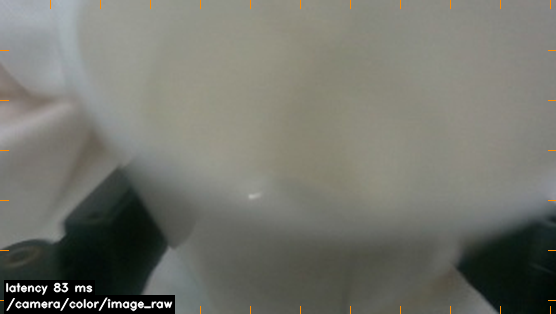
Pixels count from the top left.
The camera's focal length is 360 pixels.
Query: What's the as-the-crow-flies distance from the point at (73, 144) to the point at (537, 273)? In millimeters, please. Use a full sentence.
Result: The vector from the point at (73, 144) to the point at (537, 273) has a length of 113 mm.
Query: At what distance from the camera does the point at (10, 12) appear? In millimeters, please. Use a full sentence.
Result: From where the picture was taken, the point at (10, 12) is about 90 mm away.
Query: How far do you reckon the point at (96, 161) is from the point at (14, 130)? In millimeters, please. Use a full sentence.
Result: The point at (96, 161) and the point at (14, 130) are 28 mm apart.
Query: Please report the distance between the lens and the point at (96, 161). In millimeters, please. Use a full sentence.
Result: The estimated depth of the point at (96, 161) from the camera is 123 mm.
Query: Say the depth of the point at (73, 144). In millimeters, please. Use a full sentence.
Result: The point at (73, 144) is at a depth of 100 mm.
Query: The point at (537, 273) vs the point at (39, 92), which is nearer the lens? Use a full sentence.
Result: Of the point at (537, 273) and the point at (39, 92), the lower depth value goes to the point at (537, 273).
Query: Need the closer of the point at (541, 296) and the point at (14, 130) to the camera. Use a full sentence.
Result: In the comparison between the point at (541, 296) and the point at (14, 130), the closer to the camera is the point at (541, 296).
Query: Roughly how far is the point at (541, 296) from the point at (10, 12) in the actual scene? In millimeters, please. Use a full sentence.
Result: A straight line from the point at (541, 296) to the point at (10, 12) would be 136 mm long.
